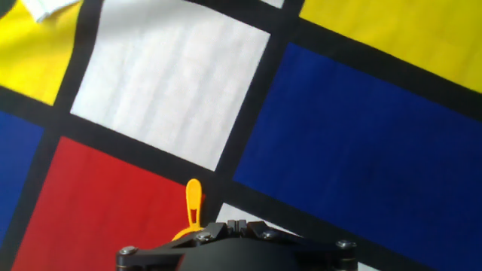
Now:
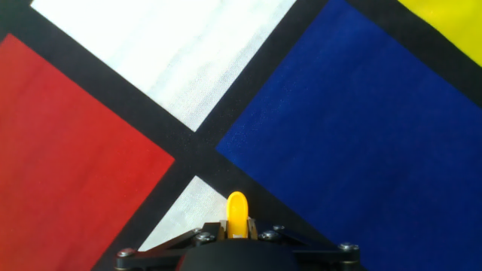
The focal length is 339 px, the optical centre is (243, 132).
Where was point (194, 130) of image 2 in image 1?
[213, 170]
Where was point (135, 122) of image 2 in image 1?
[169, 176]
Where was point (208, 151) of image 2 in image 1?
[228, 183]
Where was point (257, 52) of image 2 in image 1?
[243, 101]
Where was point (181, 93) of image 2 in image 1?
[197, 146]
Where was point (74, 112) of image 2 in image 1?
[123, 181]
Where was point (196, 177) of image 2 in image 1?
[224, 204]
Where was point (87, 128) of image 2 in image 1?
[136, 190]
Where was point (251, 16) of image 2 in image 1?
[232, 75]
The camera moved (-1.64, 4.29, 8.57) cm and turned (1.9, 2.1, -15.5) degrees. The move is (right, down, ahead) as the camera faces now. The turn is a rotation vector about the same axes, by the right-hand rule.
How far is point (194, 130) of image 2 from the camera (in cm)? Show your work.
In image 1: (213, 170)
Lens distortion: small
Corrected for the turn = (213, 170) rotated by (-1.9, -2.1, 15.5) degrees = (190, 170)
Parallax in y = 170 - 130 = 40 px
Pixels from centre = 170 - 132 = 38 px
Depth = (focal length * move down - pixels from centre * move ahead) / parallax = (339 * 4.29 - 38 * 8.57) / 40 = (1454.31 - 325.66) / 40 = 1128.65 / 40 = 28.2 cm
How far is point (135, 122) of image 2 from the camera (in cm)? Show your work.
In image 1: (169, 176)
Lens distortion: small
Corrected for the turn = (169, 176) rotated by (-1.9, -2.1, 15.5) degrees = (145, 164)
Parallax in y = 164 - 122 = 42 px
Pixels from centre = 164 - 132 = 32 px
Depth = (focal length * move down - pixels from centre * move ahead) / parallax = (339 * 4.29 - 32 * 8.57) / 42 = (1454.31 - 274.24) / 42 = 1180.07 / 42 = 28.1 cm
